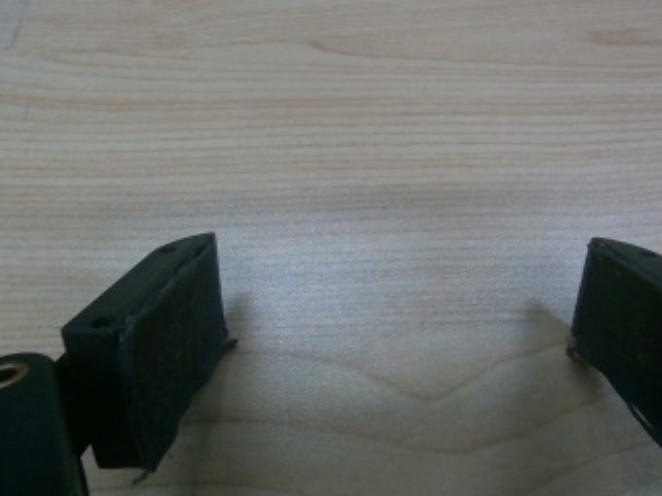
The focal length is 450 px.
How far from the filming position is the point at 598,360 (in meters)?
0.081

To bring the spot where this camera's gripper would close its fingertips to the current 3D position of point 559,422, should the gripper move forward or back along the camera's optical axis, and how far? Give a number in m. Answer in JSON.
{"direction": "back", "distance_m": 0.022}

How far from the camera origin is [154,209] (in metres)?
0.119

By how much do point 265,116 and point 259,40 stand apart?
3.3 centimetres

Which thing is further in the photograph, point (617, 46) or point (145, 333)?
point (617, 46)

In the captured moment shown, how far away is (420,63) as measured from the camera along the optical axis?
0.138m

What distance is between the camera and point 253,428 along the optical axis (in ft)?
0.307

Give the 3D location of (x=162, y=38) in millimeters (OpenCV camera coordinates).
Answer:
(-54, -68, 148)

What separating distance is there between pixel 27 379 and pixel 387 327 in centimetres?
6.7

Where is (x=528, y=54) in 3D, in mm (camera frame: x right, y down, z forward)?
(62, -61, 138)

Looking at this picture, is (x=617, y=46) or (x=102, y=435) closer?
(x=102, y=435)

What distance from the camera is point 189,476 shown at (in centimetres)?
9.0

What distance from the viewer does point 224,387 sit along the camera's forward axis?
0.098 metres

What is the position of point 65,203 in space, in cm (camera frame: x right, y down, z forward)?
(-6.9, -1.2, 12.1)

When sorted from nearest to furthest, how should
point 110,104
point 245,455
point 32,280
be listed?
point 245,455 → point 32,280 → point 110,104

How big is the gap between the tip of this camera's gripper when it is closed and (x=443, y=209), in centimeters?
2.2

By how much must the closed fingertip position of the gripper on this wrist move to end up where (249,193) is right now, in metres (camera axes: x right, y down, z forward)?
(-0.038, -0.022, 0.007)

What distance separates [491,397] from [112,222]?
101 mm

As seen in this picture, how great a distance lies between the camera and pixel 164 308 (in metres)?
0.068

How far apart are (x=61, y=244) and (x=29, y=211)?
1.5 cm

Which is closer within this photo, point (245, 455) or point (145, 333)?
point (145, 333)

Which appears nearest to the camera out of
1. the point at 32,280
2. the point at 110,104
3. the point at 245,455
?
the point at 245,455

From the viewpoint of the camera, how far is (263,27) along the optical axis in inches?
5.84

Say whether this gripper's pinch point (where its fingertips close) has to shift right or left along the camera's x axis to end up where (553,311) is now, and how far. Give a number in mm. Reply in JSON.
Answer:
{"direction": "right", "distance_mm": 35}

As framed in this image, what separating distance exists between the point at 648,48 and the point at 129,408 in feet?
0.566

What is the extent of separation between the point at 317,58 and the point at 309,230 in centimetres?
6.1

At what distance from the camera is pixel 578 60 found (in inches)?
5.35
